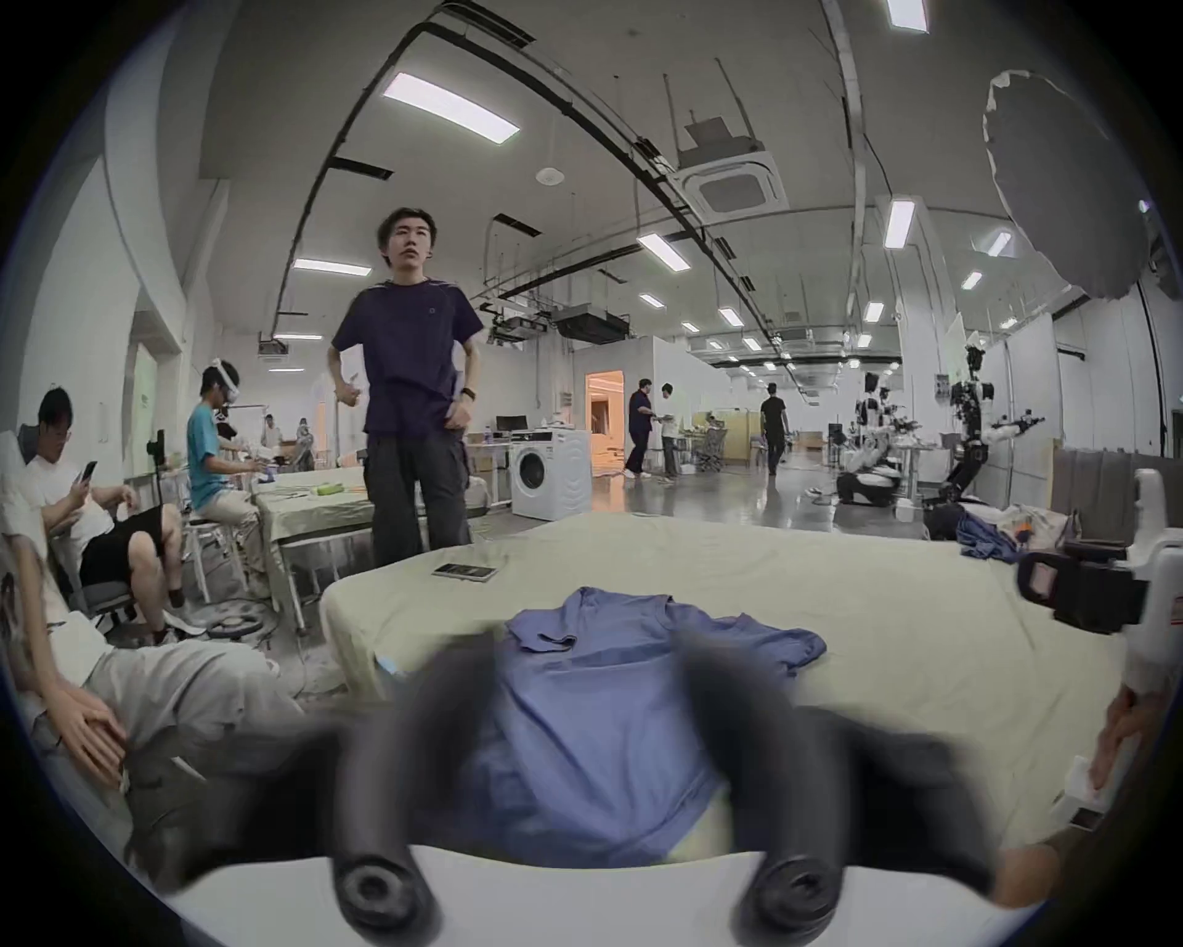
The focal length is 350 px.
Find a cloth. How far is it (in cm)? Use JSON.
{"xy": [408, 330], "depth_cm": 96.4}
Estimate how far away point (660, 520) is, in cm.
134.3
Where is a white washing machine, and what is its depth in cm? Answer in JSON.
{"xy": [552, 459], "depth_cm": 311.4}
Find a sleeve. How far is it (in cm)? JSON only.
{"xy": [466, 323], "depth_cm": 112.8}
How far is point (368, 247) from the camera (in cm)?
465.2
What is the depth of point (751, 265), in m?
6.17
